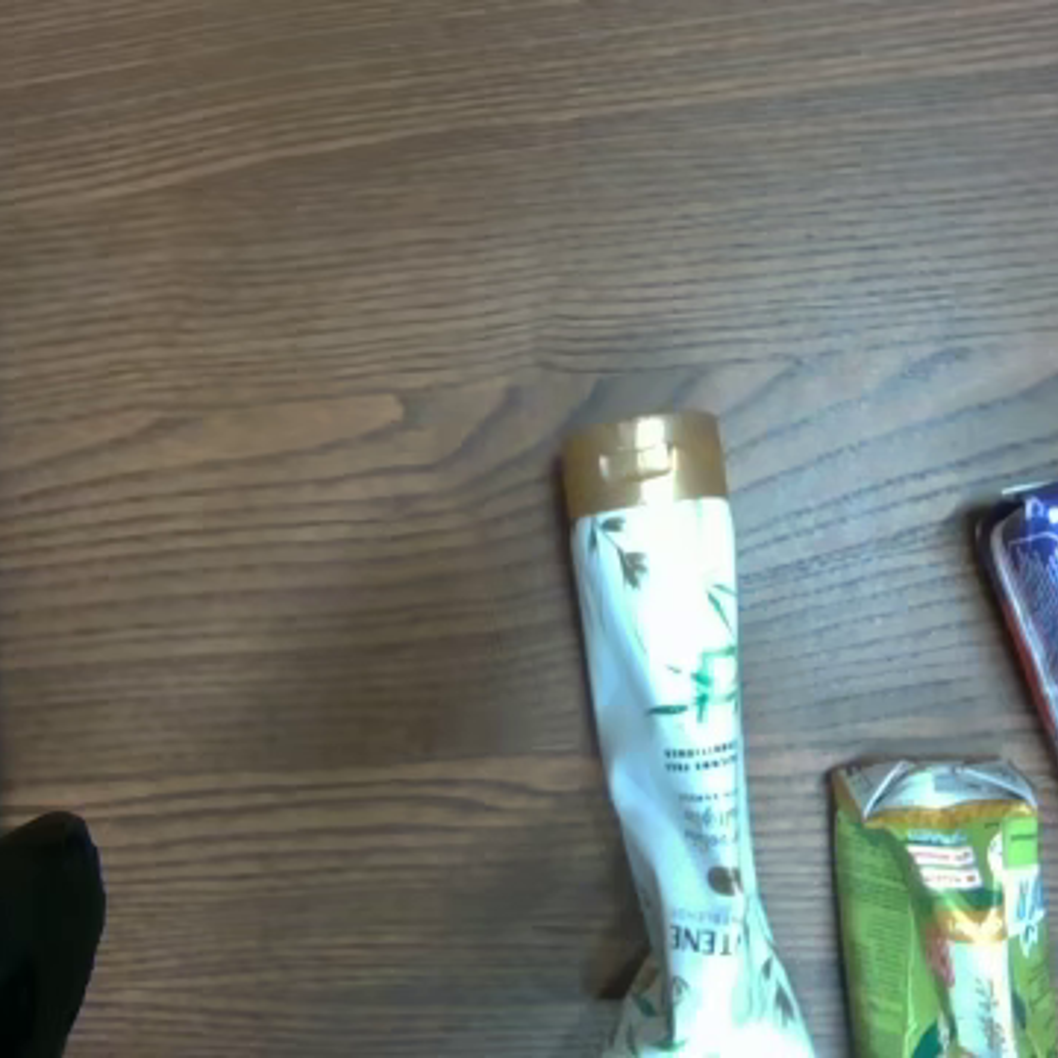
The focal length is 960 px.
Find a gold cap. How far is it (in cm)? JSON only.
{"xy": [642, 459], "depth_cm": 26.8}
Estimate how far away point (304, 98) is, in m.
0.331
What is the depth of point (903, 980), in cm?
26.6
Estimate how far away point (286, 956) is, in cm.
31.3
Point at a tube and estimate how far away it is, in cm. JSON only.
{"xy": [712, 1003], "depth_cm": 24.8}
